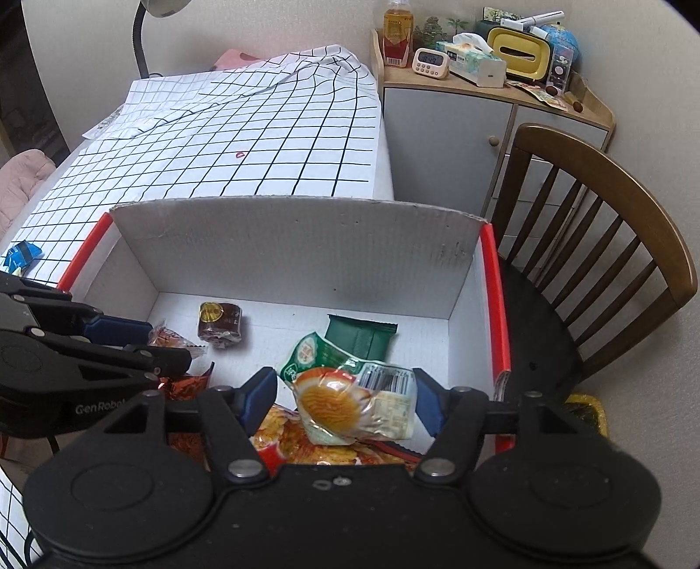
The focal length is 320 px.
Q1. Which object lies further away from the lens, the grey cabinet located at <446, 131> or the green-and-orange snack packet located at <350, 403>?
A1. grey cabinet

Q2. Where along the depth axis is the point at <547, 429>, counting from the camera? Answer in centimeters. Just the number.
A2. 7.2

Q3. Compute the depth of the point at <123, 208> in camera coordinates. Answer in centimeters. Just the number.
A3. 20.4

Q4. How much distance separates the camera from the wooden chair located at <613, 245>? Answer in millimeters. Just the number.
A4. 475

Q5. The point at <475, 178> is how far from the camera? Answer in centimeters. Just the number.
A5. 71.5

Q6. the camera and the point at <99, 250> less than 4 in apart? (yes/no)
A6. no

